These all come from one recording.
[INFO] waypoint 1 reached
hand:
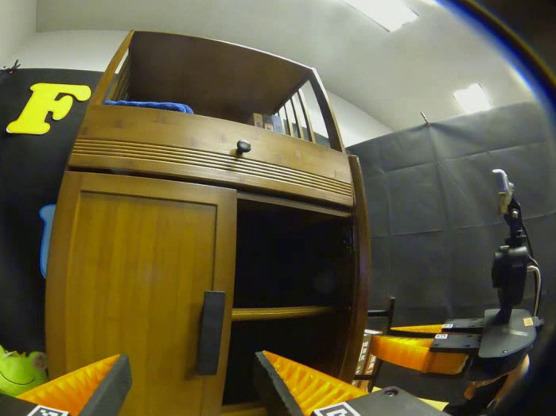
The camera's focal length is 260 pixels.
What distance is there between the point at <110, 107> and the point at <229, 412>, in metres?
About 0.76 meters.
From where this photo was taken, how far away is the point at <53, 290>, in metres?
About 0.23 meters.
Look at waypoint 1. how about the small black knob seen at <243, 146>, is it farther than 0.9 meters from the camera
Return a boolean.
False
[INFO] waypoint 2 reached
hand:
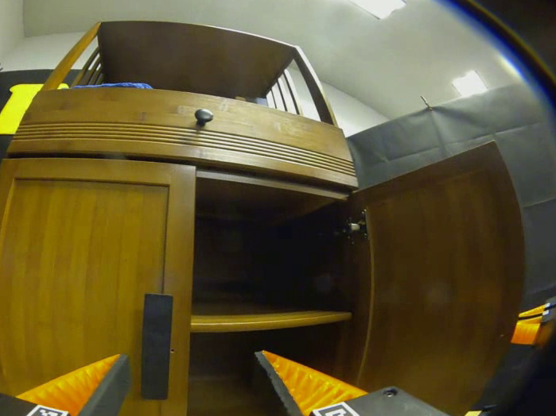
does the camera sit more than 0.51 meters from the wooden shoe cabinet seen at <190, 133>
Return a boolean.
False
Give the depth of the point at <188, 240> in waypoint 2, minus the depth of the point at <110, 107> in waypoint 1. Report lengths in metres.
-0.06 meters.
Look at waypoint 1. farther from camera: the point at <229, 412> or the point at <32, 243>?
The point at <32, 243>.
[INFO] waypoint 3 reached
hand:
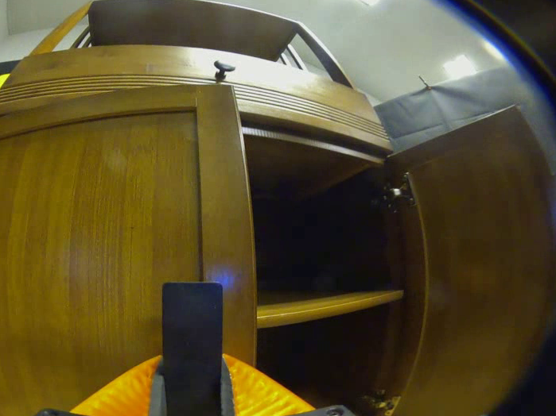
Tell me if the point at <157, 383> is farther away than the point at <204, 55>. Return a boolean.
False
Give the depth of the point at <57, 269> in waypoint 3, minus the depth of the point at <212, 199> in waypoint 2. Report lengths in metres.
-0.33 meters.
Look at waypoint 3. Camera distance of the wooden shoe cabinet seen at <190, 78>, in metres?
About 0.26 meters.
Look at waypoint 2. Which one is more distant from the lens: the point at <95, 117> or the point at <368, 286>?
The point at <368, 286>.
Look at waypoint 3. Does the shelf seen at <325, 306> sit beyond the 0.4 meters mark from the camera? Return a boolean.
False
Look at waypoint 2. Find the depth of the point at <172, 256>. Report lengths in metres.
About 0.28 meters.
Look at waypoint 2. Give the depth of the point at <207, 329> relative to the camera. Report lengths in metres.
About 0.27 meters.
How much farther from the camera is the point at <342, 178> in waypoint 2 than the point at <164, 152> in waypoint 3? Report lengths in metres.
0.25 meters.
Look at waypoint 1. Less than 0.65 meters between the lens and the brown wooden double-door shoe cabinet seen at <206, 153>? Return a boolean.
True
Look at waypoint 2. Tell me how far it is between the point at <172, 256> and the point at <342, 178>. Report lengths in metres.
About 0.32 meters.
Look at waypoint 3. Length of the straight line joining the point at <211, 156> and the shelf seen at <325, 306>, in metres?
About 0.21 meters.
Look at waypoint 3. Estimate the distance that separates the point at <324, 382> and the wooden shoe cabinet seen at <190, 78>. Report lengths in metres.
About 0.63 meters.
